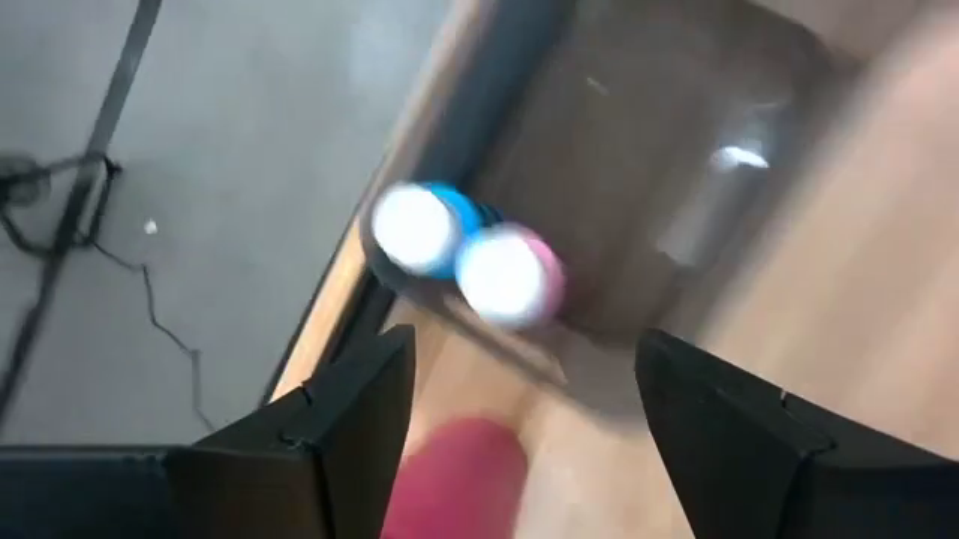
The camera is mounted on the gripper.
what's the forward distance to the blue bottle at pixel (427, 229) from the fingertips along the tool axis Approximately 2.2 inches
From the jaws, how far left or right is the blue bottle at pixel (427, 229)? 1.1 inches left
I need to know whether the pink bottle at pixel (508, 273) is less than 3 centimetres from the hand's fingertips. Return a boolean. False
